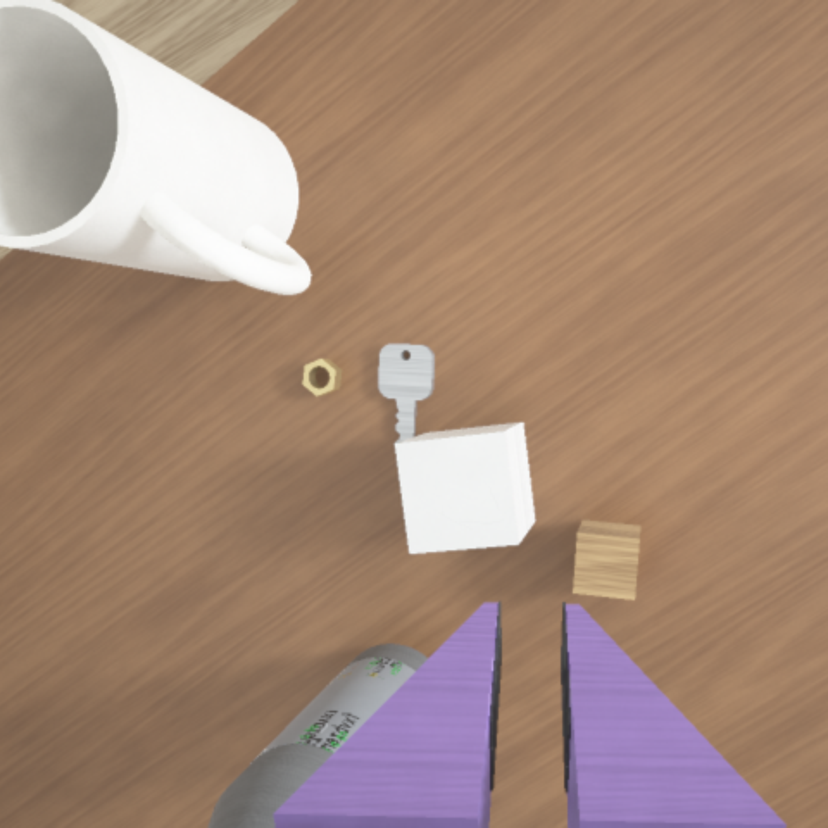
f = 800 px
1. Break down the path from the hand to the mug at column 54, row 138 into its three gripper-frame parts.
left by 6.4 in, up by 3.1 in, forward by 6.1 in
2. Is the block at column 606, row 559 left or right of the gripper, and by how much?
right by 1.0 in
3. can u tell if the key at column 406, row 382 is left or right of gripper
left
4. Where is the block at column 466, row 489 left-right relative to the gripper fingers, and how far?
left by 0.9 in
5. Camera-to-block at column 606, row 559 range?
around 11.1 in
